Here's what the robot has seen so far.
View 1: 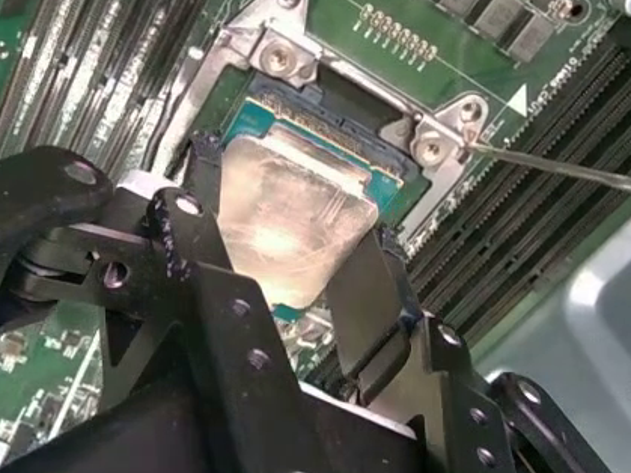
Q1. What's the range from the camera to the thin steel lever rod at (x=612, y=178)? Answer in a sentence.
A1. Seen from the camera, the thin steel lever rod at (x=612, y=178) lies at a depth of 121 millimeters.

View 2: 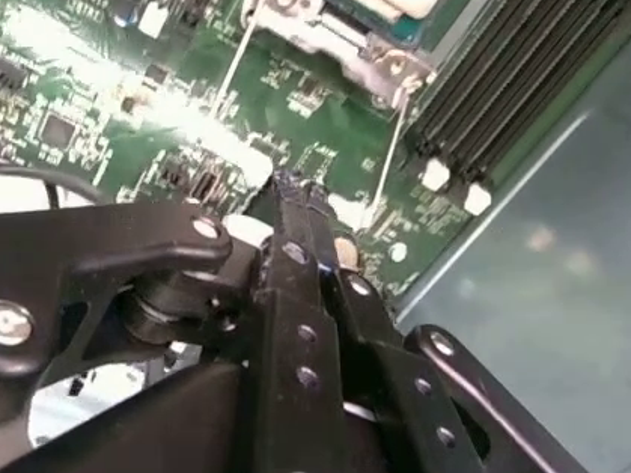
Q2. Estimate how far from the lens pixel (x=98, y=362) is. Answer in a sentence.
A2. Pixel (x=98, y=362) has a depth from the camera of 99 millimeters.

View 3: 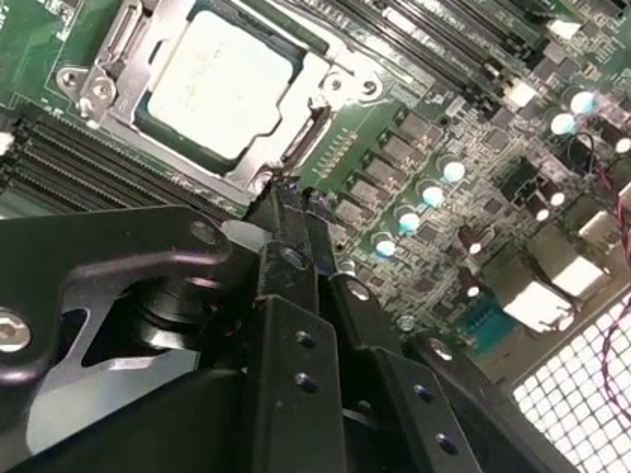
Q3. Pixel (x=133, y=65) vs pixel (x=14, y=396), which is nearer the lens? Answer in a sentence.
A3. Of pixel (x=133, y=65) and pixel (x=14, y=396), the shallower in depth is pixel (x=14, y=396).

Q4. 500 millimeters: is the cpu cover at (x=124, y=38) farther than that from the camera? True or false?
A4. false

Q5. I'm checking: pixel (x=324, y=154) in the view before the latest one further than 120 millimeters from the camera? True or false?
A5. true

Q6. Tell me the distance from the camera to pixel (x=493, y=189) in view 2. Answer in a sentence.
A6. Pixel (x=493, y=189) in view 2 appears at a camera distance of 247 millimeters.

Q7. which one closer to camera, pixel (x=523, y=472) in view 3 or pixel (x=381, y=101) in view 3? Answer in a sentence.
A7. Pixel (x=523, y=472) in view 3 and pixel (x=381, y=101) in view 3 differ in depth, and the closer of them is pixel (x=523, y=472) in view 3.

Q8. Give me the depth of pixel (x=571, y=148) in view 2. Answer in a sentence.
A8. The camera depth at pixel (x=571, y=148) in view 2 is 228 millimeters.

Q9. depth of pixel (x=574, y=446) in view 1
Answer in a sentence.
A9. Pixel (x=574, y=446) in view 1 sits 108 millimeters from the camera.

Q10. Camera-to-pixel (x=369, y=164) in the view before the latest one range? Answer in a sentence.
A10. Along the camera's viewing axis, pixel (x=369, y=164) in the view before the latest one is 241 millimeters out.

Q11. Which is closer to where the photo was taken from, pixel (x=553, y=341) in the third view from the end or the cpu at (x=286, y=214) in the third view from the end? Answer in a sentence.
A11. Looking at pixel (x=553, y=341) in the third view from the end and the cpu at (x=286, y=214) in the third view from the end, the camera sits closer to the cpu at (x=286, y=214) in the third view from the end.

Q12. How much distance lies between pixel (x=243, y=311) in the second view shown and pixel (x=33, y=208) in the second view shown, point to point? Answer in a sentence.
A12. The direct distance between pixel (x=243, y=311) in the second view shown and pixel (x=33, y=208) in the second view shown works out to 177 millimeters.

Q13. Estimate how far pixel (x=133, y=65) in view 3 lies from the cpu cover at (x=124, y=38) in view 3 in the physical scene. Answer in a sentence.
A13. The Euclidean distance from the cpu cover at (x=124, y=38) in view 3 to pixel (x=133, y=65) in view 3 measures 9 millimeters.

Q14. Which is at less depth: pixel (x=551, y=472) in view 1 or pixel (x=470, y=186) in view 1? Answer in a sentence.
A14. Of the two, pixel (x=551, y=472) in view 1 and pixel (x=470, y=186) in view 1, the one nearest the camera is pixel (x=551, y=472) in view 1.

